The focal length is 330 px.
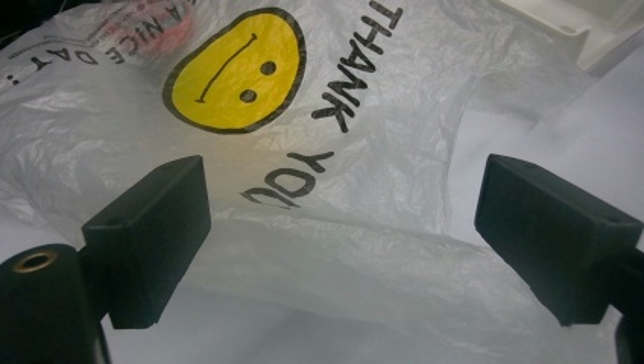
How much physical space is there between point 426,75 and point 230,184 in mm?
171

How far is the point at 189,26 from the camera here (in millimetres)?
261

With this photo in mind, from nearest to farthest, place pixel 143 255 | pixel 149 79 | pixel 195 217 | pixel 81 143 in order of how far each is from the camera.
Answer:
pixel 143 255, pixel 195 217, pixel 81 143, pixel 149 79

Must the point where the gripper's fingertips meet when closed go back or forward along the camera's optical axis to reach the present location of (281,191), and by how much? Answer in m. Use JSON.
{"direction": "forward", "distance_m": 0.077}

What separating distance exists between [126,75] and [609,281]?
0.911 feet

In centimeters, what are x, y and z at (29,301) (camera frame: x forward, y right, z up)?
(5.4, -4.8, -2.0)

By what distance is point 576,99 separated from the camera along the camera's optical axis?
0.355 m

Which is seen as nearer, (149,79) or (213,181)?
(213,181)

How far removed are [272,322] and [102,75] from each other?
20.3cm

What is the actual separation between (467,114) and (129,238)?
343 mm

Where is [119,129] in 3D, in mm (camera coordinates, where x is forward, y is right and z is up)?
(200, -124, 32)

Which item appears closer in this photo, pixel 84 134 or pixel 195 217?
pixel 195 217

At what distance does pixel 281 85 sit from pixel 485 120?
22.1cm

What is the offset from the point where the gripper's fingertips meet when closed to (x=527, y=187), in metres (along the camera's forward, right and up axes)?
(-0.028, 0.043, 0.001)

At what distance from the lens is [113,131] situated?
0.651 feet

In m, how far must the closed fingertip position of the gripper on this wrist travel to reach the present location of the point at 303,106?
0.130

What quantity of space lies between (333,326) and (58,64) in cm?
25.4

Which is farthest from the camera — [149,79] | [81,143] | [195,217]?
[149,79]

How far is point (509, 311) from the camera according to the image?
0.219 m

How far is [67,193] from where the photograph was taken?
0.600 feet

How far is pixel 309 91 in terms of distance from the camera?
9.13 inches

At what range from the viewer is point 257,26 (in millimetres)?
253

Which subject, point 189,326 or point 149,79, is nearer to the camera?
point 189,326

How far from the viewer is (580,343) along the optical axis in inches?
8.32

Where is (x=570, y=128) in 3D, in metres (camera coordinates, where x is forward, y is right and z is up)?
(0.343, 0.261, 0.057)

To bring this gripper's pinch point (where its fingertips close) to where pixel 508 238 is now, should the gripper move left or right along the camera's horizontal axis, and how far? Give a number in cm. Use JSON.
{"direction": "right", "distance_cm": 4.2}

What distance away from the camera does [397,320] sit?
0.678ft
